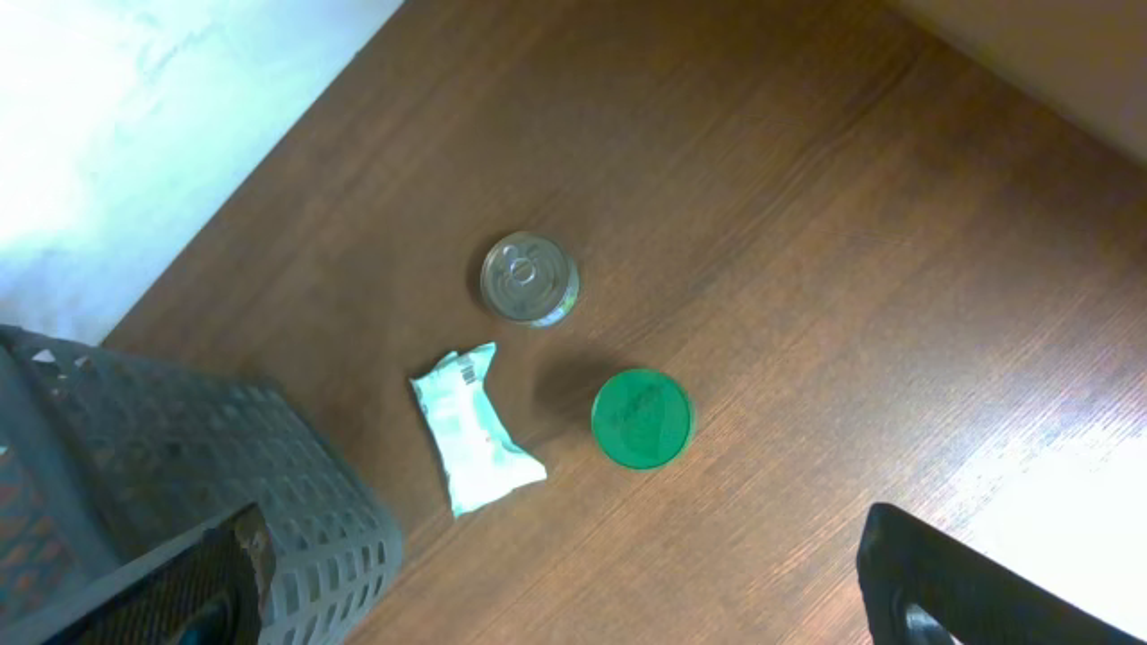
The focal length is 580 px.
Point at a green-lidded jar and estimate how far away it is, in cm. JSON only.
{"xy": [642, 420], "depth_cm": 37.9}
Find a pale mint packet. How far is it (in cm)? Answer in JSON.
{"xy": [488, 466], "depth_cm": 45.5}
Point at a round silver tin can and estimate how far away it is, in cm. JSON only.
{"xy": [531, 283], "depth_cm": 46.8}
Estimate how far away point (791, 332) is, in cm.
44.3
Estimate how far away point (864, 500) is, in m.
0.413
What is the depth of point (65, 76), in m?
0.433
